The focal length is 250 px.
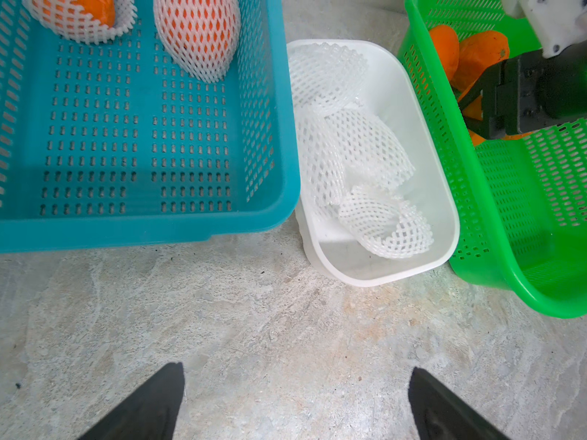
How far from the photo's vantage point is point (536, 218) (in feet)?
1.169

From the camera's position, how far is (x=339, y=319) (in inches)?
10.06

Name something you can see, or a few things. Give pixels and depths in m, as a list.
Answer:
- white tub (375, 279): 0.208 m

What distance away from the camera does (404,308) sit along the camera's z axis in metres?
0.276

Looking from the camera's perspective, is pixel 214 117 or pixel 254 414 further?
pixel 214 117

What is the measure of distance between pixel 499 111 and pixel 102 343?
1.417 feet

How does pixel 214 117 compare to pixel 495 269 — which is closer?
pixel 495 269

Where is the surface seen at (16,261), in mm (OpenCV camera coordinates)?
(-228, 32, 206)

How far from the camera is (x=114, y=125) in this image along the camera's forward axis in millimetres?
254

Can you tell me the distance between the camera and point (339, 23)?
0.375 meters

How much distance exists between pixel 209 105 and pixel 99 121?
106 millimetres

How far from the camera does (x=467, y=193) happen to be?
248 mm

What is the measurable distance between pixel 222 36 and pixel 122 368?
0.299m

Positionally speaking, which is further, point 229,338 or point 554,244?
point 554,244

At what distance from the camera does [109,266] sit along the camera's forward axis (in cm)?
22.1

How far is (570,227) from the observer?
33.8 cm

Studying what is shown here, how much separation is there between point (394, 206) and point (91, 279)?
0.269m

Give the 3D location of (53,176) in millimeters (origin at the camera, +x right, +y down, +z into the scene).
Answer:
(-218, -37, 230)
